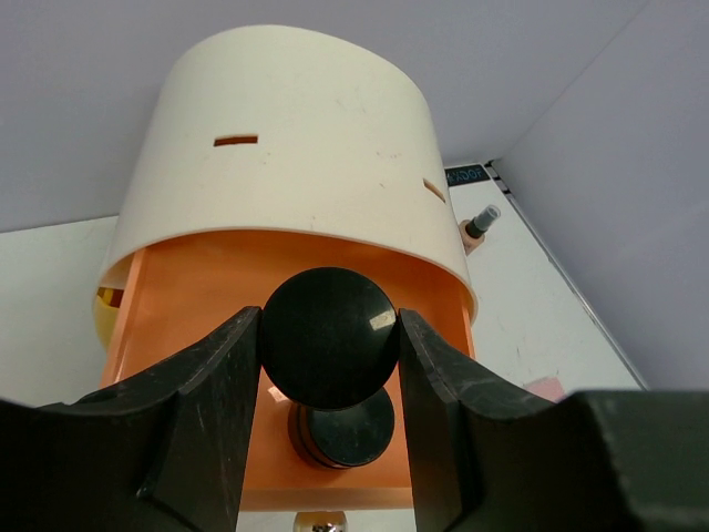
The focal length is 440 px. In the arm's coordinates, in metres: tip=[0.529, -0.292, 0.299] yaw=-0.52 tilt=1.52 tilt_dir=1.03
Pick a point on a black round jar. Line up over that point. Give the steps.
Black round jar: at (329, 338)
Spot straight below the gripper: (330, 319)
Offset right in the picture ~ -0.004 m
Offset up in the picture ~ -0.014 m
Picture right, in the arm's axes = (cos(yaw), sin(yaw)) = (cos(-0.52), sin(-0.52)) = (0.868, -0.497)
Picture up, in the arm's axes = (-sin(yaw), cos(yaw)) = (0.497, 0.868)
Move = offset right * picture right + offset up * picture up = -0.004 * (0.868, -0.497) + (-0.014) * (0.497, 0.868) = (-0.010, -0.010) m
Target = tip + move = (0.529, -0.292) + (-0.010, -0.010) = (0.519, -0.302) m
Length of the move = sqrt((-0.010)**2 + (-0.010)**2) = 0.014 m
Lined up before the move (within 0.02 m)? 0.014 < 0.02, so yes
